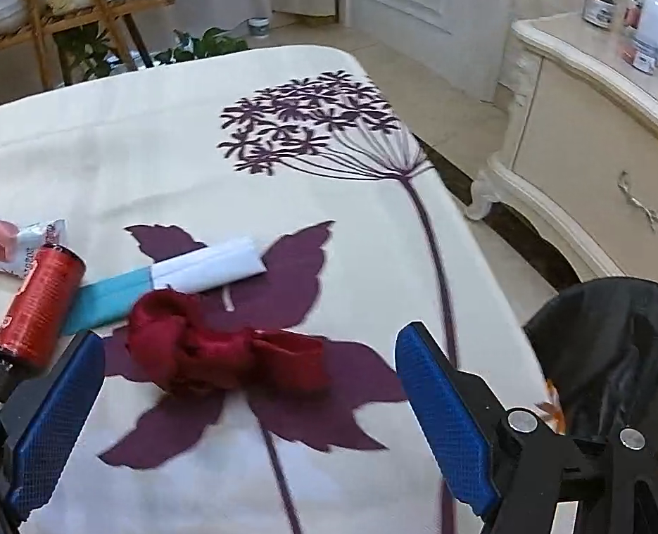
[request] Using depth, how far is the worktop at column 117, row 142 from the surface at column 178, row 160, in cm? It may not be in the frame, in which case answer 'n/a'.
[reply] 5.1
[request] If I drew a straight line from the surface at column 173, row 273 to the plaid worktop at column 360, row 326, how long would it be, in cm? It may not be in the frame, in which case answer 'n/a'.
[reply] n/a
